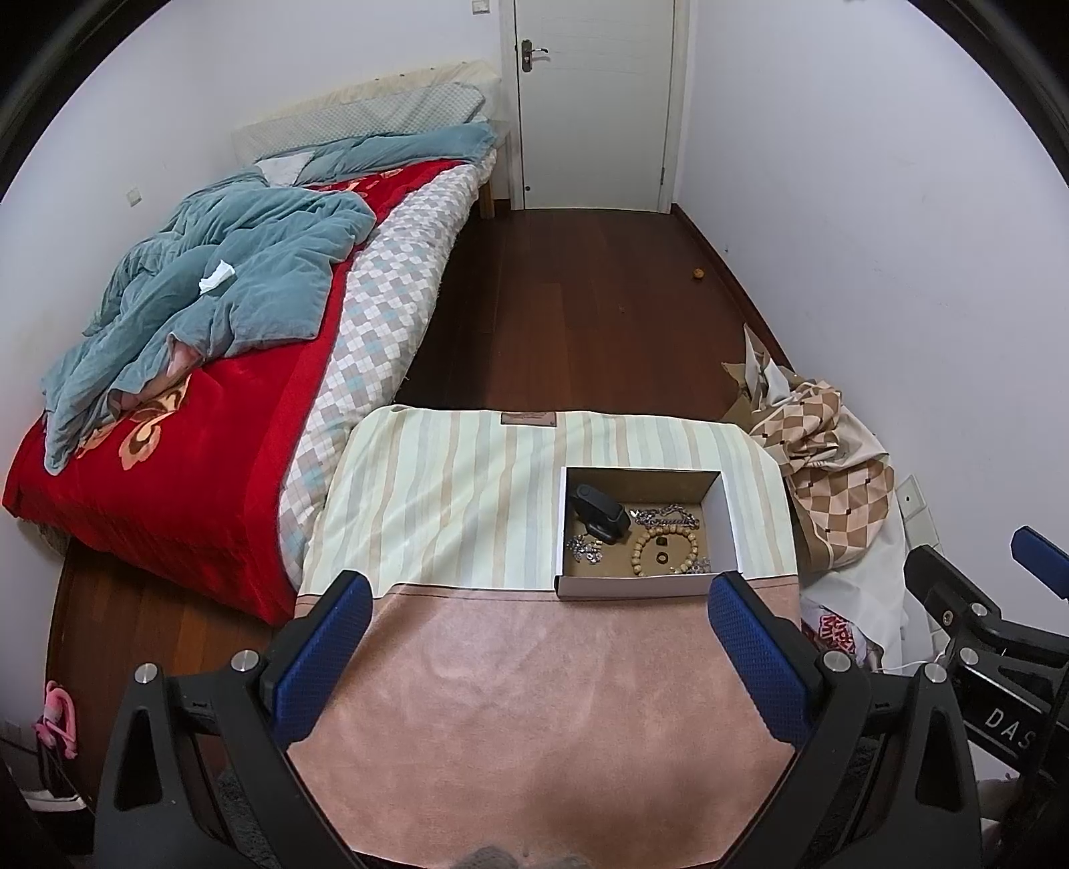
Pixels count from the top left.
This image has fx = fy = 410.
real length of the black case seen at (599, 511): 79 mm
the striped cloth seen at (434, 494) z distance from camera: 479 mm
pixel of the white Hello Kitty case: not visible
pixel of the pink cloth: (536, 701)
